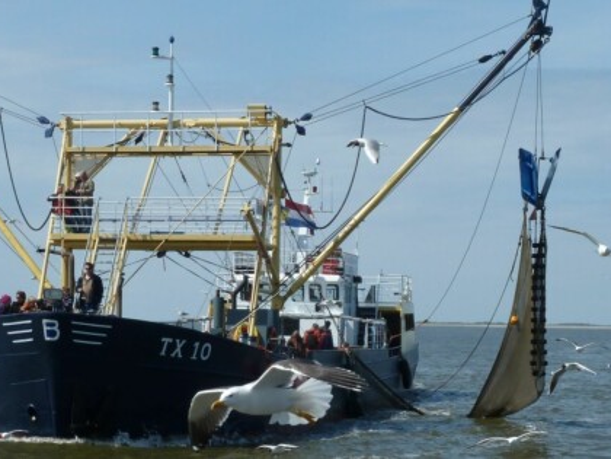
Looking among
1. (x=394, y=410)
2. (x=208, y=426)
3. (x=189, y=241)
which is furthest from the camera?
(x=394, y=410)

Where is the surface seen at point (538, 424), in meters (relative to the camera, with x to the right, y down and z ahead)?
(5.05, 4.23, 33.49)

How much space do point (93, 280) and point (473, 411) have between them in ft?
33.1

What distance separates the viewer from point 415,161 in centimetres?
3188

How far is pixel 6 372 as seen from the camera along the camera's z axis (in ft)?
80.9

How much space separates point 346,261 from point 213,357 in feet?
51.9

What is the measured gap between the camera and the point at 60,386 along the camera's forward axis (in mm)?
24091

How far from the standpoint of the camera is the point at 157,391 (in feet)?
81.1

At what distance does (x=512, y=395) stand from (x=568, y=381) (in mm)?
26657

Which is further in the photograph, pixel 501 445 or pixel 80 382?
pixel 501 445

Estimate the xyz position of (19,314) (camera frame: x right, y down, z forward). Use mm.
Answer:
(-4598, 1359, 24378)

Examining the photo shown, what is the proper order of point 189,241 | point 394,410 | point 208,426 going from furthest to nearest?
point 394,410
point 189,241
point 208,426

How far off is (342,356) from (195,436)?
7.18 metres

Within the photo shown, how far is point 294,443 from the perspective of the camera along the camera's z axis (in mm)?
27272

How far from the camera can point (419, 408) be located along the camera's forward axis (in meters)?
38.3

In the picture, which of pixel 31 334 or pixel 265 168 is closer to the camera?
pixel 31 334

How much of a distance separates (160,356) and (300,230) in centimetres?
1804

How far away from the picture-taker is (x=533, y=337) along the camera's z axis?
96.0 ft

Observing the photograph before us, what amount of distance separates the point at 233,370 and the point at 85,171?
5930 mm

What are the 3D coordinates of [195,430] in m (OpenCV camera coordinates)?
(-1.73, 3.16, 23.97)

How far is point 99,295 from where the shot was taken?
26.1 meters

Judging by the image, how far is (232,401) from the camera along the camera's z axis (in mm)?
22085

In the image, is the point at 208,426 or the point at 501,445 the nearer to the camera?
the point at 208,426
